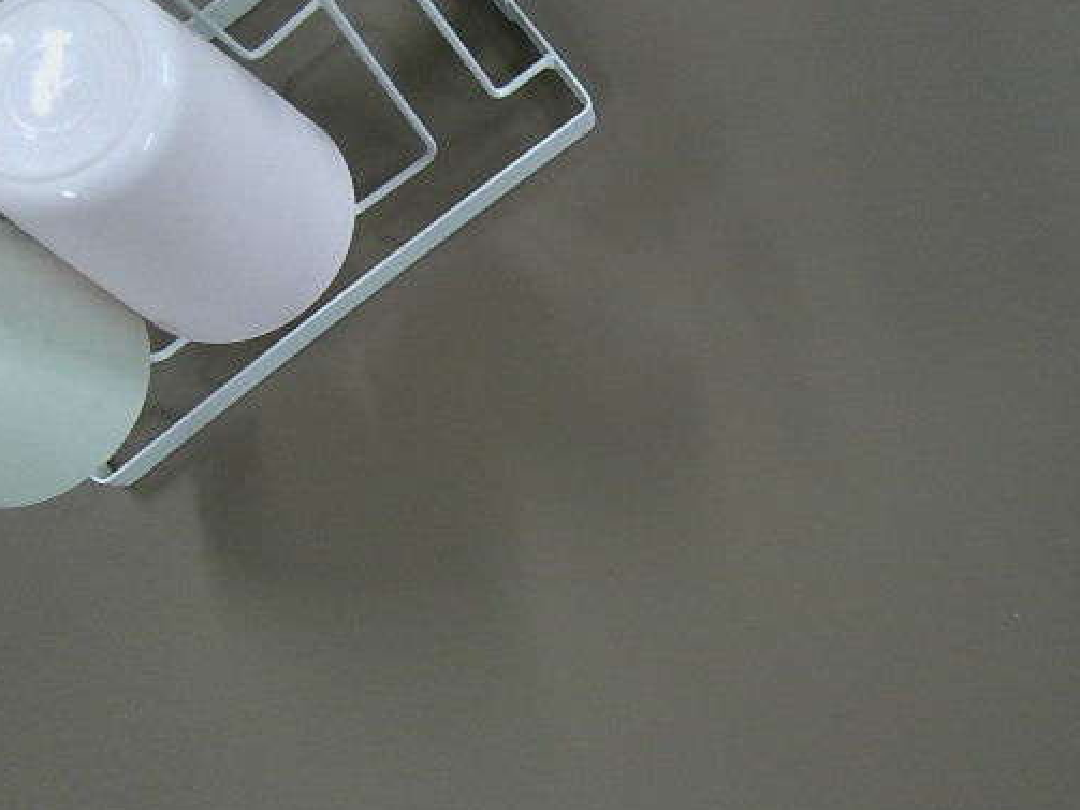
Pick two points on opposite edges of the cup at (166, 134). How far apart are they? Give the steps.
Physical span ≈ 6.1 cm
Opposite edges: (72, 263), (224, 55)
Apparent span = √((224 - 72)² + (263 - 55)²) = 258 px
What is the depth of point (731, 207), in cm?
37.1
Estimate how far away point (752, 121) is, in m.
0.376
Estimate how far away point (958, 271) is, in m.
0.362
